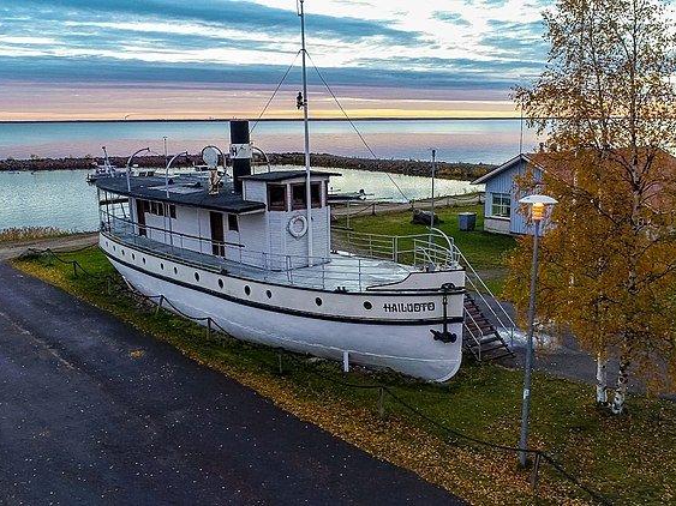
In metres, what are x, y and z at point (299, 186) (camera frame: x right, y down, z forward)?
(-1.12, -1.95, 18.12)

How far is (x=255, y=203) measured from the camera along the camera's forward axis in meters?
17.9

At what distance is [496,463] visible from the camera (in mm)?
11542

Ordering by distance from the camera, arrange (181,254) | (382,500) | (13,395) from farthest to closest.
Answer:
(181,254) > (13,395) > (382,500)

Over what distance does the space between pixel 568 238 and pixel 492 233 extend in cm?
2255

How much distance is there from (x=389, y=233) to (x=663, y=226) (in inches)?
957

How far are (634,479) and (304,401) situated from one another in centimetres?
712

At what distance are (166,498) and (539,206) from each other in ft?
26.2

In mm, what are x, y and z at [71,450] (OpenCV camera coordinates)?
(-5302, 3935, 12475)

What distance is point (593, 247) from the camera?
12.2 meters

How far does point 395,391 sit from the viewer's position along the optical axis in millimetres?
14970

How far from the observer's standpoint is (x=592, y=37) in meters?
12.2

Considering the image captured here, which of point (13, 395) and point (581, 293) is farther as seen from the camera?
point (13, 395)

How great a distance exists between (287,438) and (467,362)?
6.02 m

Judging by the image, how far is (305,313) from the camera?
16.4 m

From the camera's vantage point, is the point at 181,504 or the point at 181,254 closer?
the point at 181,504

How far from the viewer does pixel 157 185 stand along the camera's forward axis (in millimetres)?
24476

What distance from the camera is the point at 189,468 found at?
1171 cm

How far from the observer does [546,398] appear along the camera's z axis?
14479mm

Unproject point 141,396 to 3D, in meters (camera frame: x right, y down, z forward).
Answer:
(-4.73, 3.45, 15.00)

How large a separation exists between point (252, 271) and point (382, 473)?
860cm

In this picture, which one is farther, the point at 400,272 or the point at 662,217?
the point at 400,272

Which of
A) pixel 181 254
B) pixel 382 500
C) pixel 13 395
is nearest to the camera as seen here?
pixel 382 500
